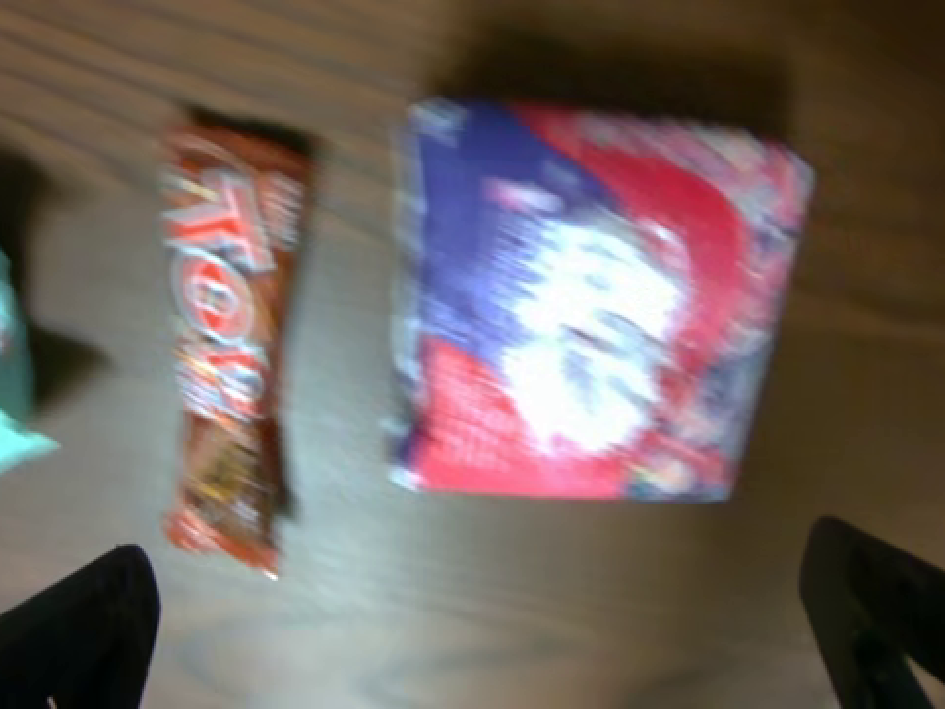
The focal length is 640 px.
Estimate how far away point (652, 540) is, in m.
0.306
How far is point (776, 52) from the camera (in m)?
0.235
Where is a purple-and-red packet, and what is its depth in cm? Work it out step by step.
Pixel: (595, 296)
Edges: (587, 499), (608, 115)
Size in the image = sqrt((608 - 587)^2 + (499 - 115)^2) = 385 px
True size: about 12.8 cm
Distance from the camera = focal length * true size / size in the image = 640 * 12.8 / 385 = 21.3 cm
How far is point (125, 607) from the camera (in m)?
0.088
